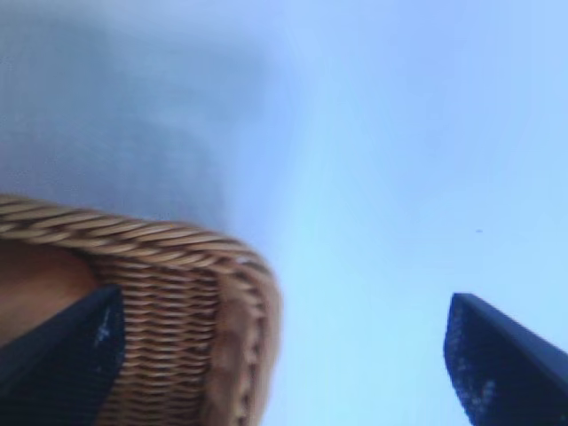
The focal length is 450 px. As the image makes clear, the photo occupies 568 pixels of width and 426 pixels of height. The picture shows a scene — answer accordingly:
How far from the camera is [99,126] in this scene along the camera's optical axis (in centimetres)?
25.1

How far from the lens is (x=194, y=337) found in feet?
0.861

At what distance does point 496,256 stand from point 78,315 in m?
0.258

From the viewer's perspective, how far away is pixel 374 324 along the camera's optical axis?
0.959 ft

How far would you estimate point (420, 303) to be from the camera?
291mm

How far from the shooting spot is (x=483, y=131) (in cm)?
28.2

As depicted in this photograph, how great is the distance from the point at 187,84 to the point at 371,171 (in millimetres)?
118

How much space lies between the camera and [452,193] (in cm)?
28.4

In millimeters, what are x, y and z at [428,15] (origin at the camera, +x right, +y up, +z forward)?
(80, 106, 261)

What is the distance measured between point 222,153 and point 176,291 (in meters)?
0.083

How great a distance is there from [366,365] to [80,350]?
23.2 centimetres

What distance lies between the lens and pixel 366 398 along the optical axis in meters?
0.300

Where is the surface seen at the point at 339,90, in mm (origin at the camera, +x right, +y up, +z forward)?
(30, 66, 267)

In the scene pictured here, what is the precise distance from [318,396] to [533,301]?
150mm

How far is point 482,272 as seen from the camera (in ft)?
0.948

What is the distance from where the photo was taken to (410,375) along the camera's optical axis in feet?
0.983

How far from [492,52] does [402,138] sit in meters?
0.070

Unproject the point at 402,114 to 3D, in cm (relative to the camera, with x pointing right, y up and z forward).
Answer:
(6.9, 5.4, 27.5)
